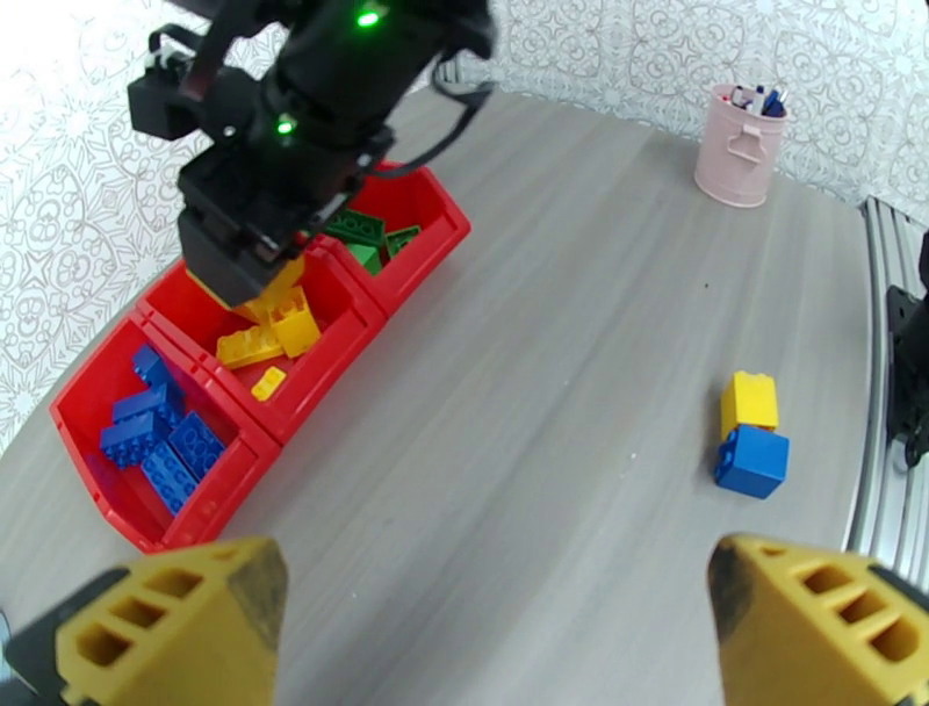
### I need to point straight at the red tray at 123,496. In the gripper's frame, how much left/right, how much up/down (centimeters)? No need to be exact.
left 26 cm, down 13 cm

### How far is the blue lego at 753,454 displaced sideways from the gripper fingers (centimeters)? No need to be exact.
right 16 cm

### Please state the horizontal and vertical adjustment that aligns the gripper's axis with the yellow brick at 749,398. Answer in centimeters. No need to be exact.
right 17 cm, down 8 cm

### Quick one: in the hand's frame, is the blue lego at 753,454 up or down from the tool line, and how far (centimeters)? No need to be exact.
down 10 cm

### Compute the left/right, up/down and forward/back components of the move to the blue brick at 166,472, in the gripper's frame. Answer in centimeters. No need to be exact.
left 23 cm, down 13 cm, forward 15 cm

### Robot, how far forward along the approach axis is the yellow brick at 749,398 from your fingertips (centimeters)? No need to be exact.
17 cm

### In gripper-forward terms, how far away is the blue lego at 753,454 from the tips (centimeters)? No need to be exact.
14 cm

